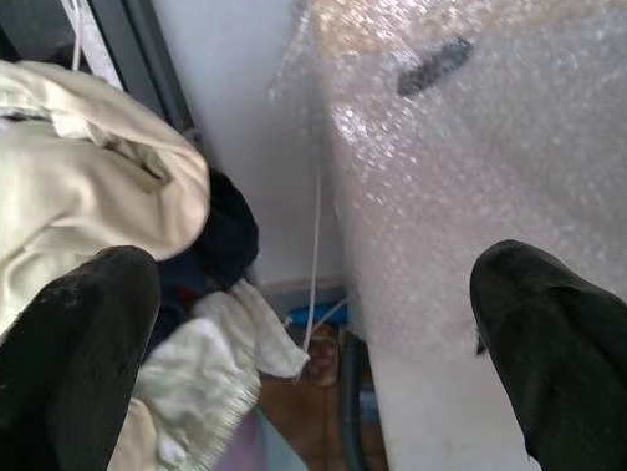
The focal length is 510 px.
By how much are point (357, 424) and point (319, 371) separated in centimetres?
15.7

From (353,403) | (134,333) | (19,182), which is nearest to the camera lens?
(134,333)

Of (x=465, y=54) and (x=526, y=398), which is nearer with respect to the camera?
(x=526, y=398)

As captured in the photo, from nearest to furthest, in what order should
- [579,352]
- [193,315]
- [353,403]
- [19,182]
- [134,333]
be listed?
[579,352] → [134,333] → [19,182] → [193,315] → [353,403]

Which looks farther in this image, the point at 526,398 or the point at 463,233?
the point at 463,233

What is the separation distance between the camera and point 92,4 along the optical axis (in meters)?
0.83

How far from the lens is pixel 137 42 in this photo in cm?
81.2

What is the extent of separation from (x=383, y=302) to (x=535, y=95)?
8.21 inches

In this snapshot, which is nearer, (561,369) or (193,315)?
(561,369)

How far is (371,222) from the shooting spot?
410 mm

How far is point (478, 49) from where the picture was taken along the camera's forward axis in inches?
12.88

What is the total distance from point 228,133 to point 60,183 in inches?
25.86

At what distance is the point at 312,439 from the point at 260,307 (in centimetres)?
52.3

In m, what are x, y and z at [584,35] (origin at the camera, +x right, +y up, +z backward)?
(0.165, 0.122, -0.315)

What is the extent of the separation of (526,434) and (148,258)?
77mm

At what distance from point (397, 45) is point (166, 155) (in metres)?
0.17

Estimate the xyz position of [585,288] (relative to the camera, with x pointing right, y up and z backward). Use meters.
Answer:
(0.041, -0.008, -0.078)

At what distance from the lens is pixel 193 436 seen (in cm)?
34.9

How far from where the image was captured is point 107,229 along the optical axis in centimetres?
30.8

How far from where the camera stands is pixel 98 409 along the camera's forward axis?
0.236ft

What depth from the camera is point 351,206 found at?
40.9 cm

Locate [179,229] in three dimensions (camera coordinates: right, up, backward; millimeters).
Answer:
(-92, 4, -342)

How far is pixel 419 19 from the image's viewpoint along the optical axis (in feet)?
1.07
